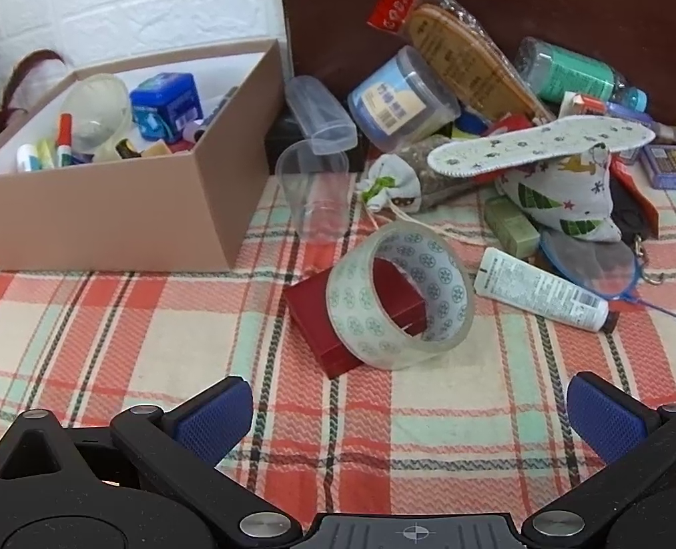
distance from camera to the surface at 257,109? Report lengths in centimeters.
46.8 centimetres.
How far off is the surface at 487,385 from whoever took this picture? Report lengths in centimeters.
31.5 centimetres.
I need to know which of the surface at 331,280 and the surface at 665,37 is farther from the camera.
The surface at 665,37.
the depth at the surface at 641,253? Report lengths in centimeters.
37.7 centimetres.
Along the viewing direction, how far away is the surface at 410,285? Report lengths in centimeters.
34.8 centimetres.
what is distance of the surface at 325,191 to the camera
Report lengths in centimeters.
44.2 centimetres.
